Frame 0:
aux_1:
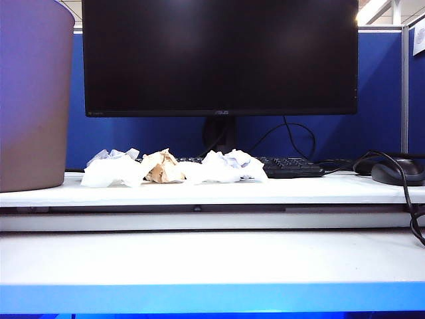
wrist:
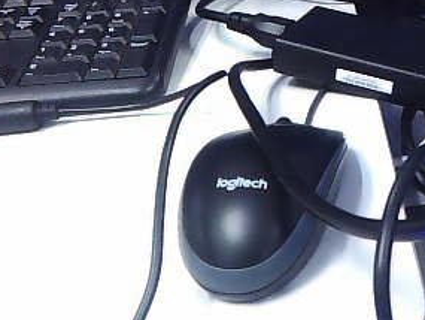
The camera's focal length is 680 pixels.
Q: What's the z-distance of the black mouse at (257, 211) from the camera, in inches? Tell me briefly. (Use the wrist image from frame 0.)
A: Roughly 9.7in.
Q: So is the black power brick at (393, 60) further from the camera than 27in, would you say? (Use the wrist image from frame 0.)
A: No.
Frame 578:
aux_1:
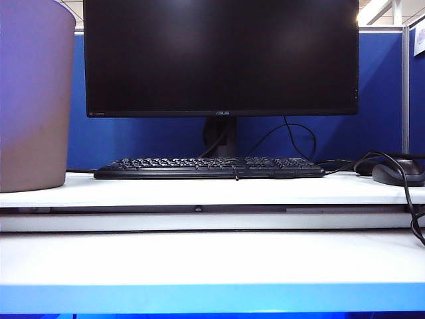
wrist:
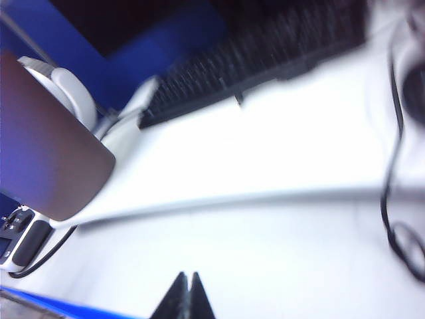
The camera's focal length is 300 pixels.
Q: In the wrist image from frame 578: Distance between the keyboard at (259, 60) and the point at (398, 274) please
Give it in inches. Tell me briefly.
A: Just about 13.0in.
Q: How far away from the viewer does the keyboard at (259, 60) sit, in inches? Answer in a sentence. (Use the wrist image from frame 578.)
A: It's roughly 17.9in from the lens.
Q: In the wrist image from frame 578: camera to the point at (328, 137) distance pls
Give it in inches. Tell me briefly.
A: Looks like 11.9in.
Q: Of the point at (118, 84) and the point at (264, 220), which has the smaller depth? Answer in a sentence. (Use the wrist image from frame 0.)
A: That would be the point at (264, 220).
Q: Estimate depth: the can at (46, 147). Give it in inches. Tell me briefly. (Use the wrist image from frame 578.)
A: 18.8in, roughly.
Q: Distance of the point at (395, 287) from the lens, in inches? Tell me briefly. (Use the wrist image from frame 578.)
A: Approximately 9.2in.
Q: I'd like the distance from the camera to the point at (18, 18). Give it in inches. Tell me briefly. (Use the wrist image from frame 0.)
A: Maybe 18.5in.
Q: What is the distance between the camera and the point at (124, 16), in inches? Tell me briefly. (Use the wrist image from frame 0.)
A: 17.9in or so.
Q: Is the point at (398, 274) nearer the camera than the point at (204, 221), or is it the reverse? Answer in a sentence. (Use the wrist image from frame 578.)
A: The point at (398, 274) is the nearer one.
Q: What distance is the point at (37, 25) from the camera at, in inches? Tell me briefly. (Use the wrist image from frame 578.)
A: Somewhere near 33.4in.
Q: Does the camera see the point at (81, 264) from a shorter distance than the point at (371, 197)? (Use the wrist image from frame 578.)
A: No.
